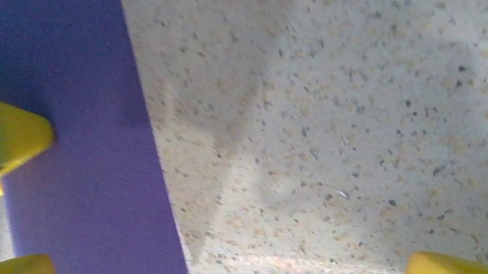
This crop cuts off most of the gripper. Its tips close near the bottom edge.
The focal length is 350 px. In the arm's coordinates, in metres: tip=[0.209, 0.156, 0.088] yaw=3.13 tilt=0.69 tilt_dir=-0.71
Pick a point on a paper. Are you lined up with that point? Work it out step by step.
Paper: at (87, 173)
Spot straight below the gripper: (319, 211)
Offset right in the picture ≈ -0.122 m
Offset up in the picture ≈ 0.013 m
Picture right, in the arm's axes = (cos(yaw), sin(yaw)) = (cos(3.13), sin(3.13)) = (-1.000, 0.012)
Picture up, in the arm's axes = (-sin(yaw), cos(yaw)) = (-0.012, -1.000)
Move = offset right × picture right + offset up × picture up = -0.122 × (-1.000, 0.012) + 0.013 × (-0.012, -1.000) = (0.122, -0.014) m
Goal = tip + move = (0.209, 0.156) + (0.122, -0.014) = (0.331, 0.142) m
Length of the move = √(0.122² + (-0.014)²) = 0.123 m
Lined up (within 0.02 m)? 0.123 ≥ 0.02, so no
